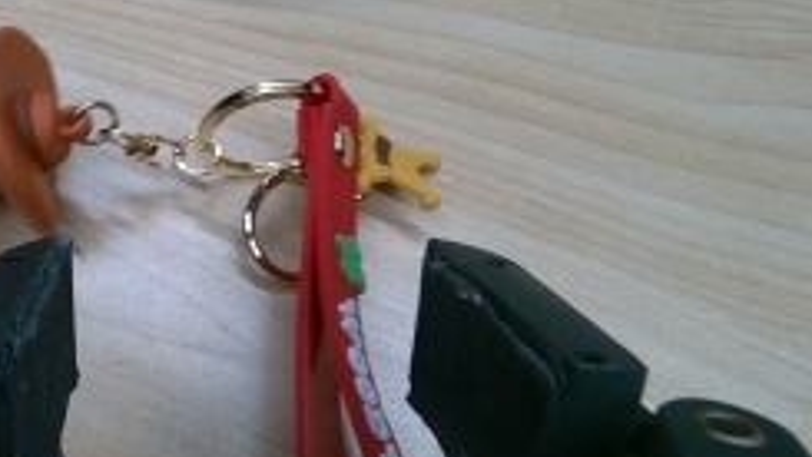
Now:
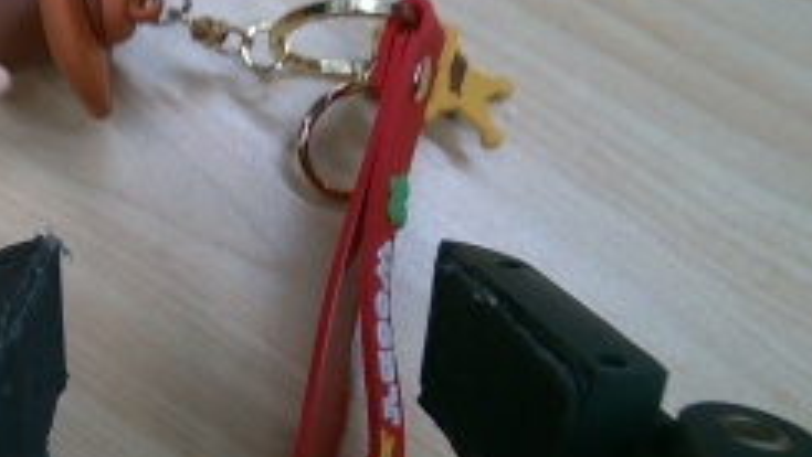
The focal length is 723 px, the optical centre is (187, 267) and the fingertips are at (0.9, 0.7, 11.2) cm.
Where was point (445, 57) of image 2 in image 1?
[367, 135]
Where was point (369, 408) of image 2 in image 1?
out of view
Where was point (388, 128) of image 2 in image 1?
[321, 191]
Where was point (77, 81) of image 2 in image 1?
[19, 196]
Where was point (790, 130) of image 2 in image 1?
[713, 158]
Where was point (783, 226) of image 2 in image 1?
[743, 241]
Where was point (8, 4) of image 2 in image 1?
out of view
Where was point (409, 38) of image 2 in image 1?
[322, 108]
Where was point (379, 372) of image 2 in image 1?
[371, 429]
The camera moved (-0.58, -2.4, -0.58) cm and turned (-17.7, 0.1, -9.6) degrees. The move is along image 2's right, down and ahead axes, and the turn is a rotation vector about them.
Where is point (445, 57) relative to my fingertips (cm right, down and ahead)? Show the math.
In image 1: (367, 135)
Lens distortion: small
With the camera's turn undone = (367, 135) rotated by (17.7, -0.1, 9.6) degrees = (426, -79)
Disparity in y = -79 − 57 = -136 px
Pixels from centre = -79 − 267 = -346 px
Depth = (focal length × move down − pixels from centre × move ahead) / disparity = (723 × (-2.4) − (-346) × (-0.58)) / (-136) = (-1735.2 − 200.68) / (-136) = -1935.88 / (-136) = 14.2 cm
Right of the camera = (x − centre x) × depth / focal length = (445 − 187) × 14.2 / 723 = 5.1 cm
Down from the camera = (y − centre y) × depth / focal length = (57 − 267) × 14.2 / 723 = -4.1 cm
From the fingertips = (right, down, depth) − fingertips = (5.1, -4.1, 14.2) − (0.9, 0.7, 11.2) = (4.2, -4.8, 3.0) cm
Between the fingers? no
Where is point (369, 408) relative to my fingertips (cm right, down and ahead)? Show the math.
In image 1: out of view, so can't triangulate
Depth by eye ≈ 12.3 cm
Right of the camera = (x − centre x) × depth / focal length = (369 − 187) × 12.3 / 723 = 3.1 cm
Down from the camera = (y − centre y) × depth / focal length = (408 − 267) × 12.3 / 723 = 2.4 cm
From the fingertips = (right, down, depth) − fingertips = (3.1, 2.4, 12.3) − (0.9, 0.7, 11.2) = (2.2, 1.7, 1.1) cm
Between the fingers? no
